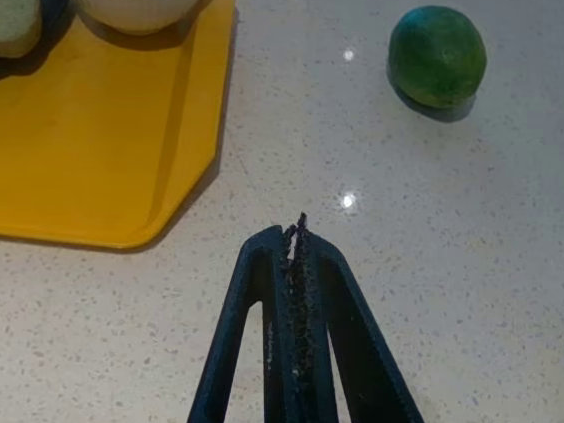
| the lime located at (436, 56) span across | 71 mm |
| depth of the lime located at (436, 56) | 442 mm |
